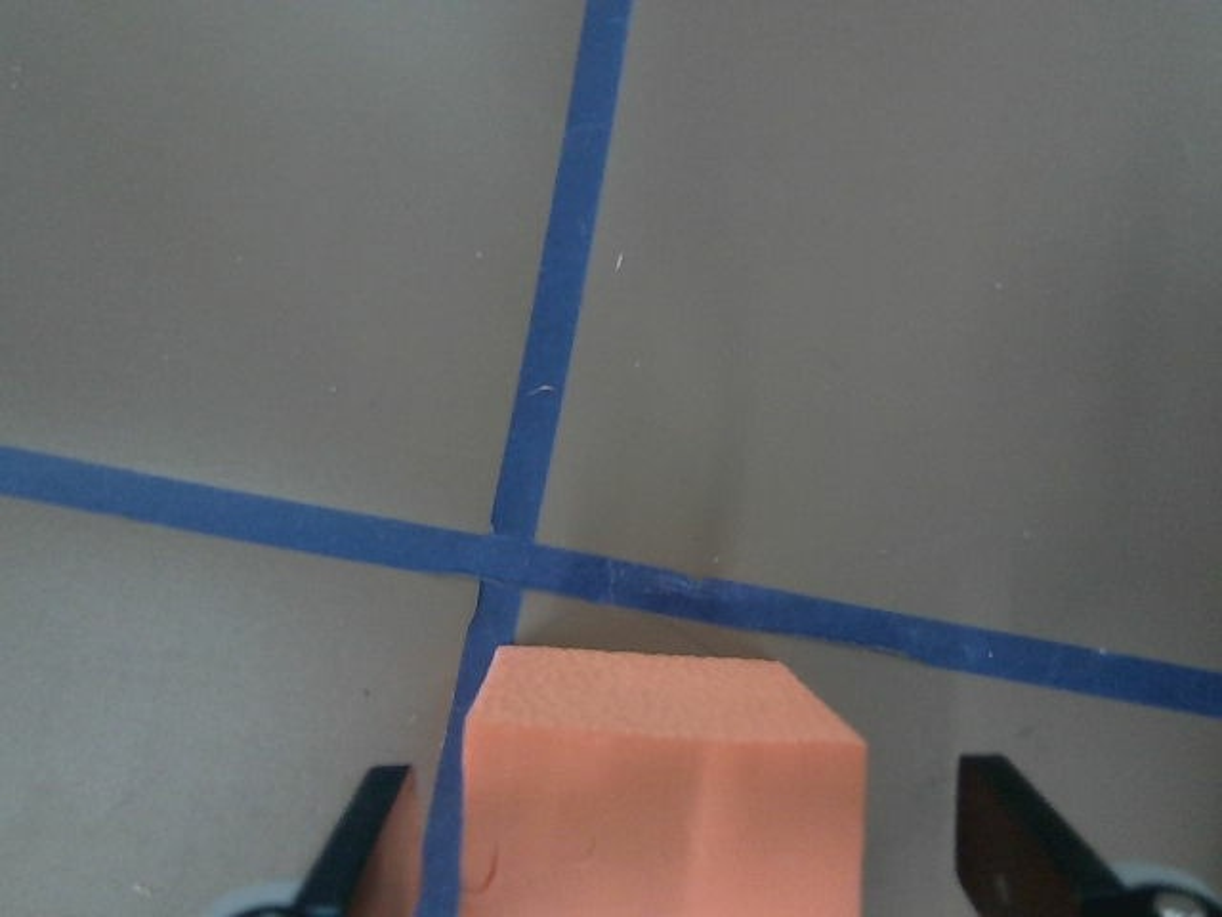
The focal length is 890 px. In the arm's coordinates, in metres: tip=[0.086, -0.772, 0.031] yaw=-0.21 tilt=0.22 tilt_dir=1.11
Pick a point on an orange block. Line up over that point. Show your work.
Orange block: pixel (638, 784)
Spot straight below the gripper: (680, 780)
Offset right in the picture: about -0.010 m
Offset up in the picture: about 0.008 m
Picture right, in the arm's axes = (cos(yaw), sin(yaw)) = (cos(-0.21), sin(-0.21)) = (0.978, -0.208)
Picture up, in the arm's axes = (-sin(yaw), cos(yaw)) = (0.208, 0.978)
Move = offset right * picture right + offset up * picture up = -0.010 * (0.978, -0.208) + 0.008 * (0.208, 0.978) = (-0.008, 0.010) m
Goal = tip + move = (0.086, -0.772) + (-0.008, 0.010) = (0.078, -0.762) m
Distance to move = sqrt((-0.008)^2 + 0.010^2) = 0.013 m
Lined up before moving (within 0.02 m)? 0.013 < 0.02, so yes
